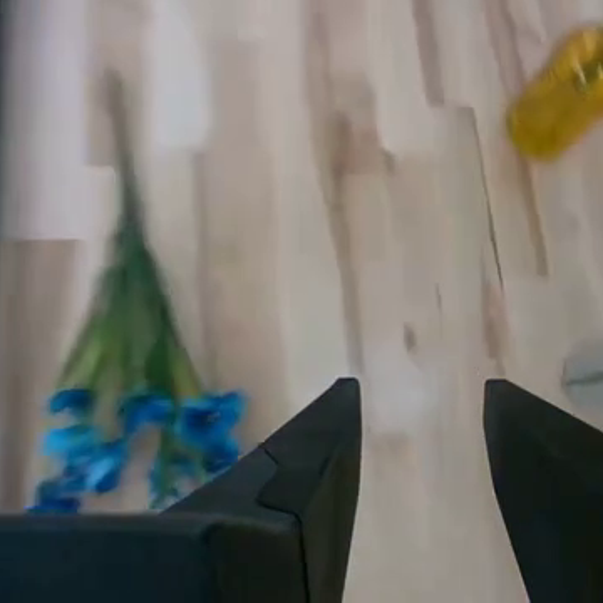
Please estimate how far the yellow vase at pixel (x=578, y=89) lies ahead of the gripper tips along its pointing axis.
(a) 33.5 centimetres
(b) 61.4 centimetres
a
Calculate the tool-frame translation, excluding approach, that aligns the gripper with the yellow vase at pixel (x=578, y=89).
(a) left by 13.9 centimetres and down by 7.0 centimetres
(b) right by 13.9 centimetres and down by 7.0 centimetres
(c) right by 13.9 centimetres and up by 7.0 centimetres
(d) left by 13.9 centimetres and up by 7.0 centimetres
c
